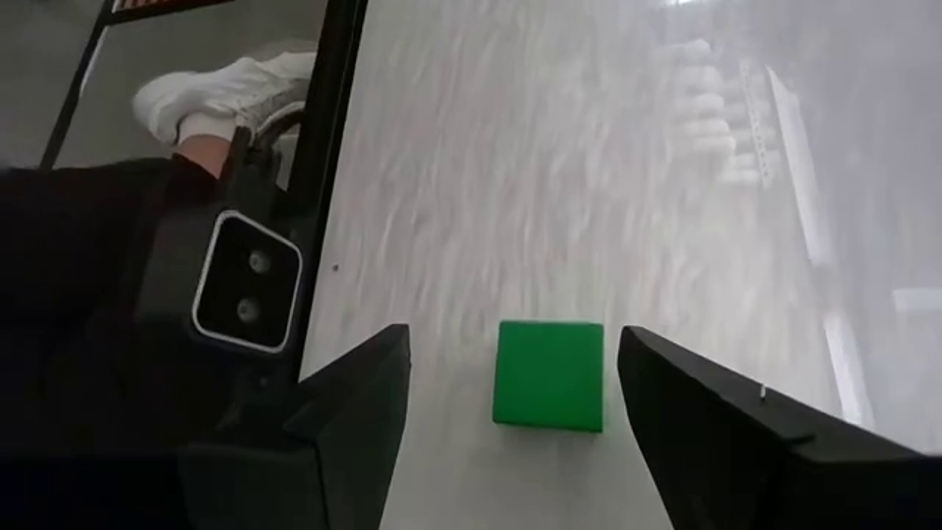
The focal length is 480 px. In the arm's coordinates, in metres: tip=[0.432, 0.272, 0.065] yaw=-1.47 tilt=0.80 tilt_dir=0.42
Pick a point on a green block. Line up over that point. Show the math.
Green block: pixel (549, 374)
Going straight down, the gripper lands at: (541, 371)
Gap right in the image ≈ 0.002 m
Gap up in the image ≈ -0.001 m
Image right, in the arm's axes = (cos(yaw), sin(yaw)) = (cos(-1.47), sin(-1.47)) = (0.101, -0.995)
Image up, in the arm's axes = (-sin(yaw), cos(yaw)) = (0.995, 0.101)
Move = gap right × image right + gap up × image up = 0.002 × (0.101, -0.995) + (-0.001) × (0.995, 0.101) = (-0.001, -0.002) m
Goal = tip + move = (0.432, 0.272) + (-0.001, -0.002) = (0.431, 0.270) m
Length of the move = √((-0.001)² + (-0.002)²) = 0.002 m
Lined up to begin with (within 0.02 m)? 0.002 < 0.02, so yes
